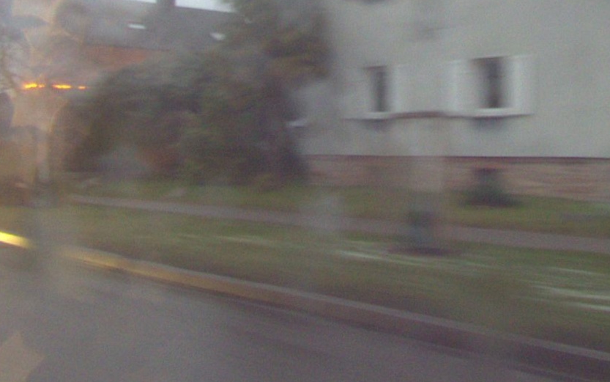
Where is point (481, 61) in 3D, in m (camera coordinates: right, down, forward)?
(3.76, -2.67, 15.13)

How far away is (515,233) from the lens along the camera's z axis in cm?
1126

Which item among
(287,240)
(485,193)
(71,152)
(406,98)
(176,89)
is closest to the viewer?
(287,240)

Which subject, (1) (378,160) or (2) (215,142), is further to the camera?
(2) (215,142)

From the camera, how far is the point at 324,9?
17.8m

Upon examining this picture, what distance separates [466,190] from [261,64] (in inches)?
245

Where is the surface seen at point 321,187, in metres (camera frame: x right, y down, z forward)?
(0.45, -0.10, 18.58)

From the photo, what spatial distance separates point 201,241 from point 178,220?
3.59 m

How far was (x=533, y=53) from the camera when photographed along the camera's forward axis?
559 inches

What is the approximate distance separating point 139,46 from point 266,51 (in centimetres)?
3036

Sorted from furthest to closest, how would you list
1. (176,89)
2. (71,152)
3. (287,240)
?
(71,152), (176,89), (287,240)

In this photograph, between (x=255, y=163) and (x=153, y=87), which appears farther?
(x=153, y=87)

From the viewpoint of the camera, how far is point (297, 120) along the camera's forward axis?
820 inches

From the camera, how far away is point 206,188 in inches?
769

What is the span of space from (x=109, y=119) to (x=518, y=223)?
15654 millimetres

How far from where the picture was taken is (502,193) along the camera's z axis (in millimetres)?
13215

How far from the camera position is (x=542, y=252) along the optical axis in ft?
29.3

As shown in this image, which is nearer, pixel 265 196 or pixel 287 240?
pixel 287 240

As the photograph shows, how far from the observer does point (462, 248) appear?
30.7 feet

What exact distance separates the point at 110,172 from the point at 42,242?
1948 cm

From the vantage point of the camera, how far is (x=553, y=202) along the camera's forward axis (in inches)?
540

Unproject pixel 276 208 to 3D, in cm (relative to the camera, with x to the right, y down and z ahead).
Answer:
(-57, 34, 1553)

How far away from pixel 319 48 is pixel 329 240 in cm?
734
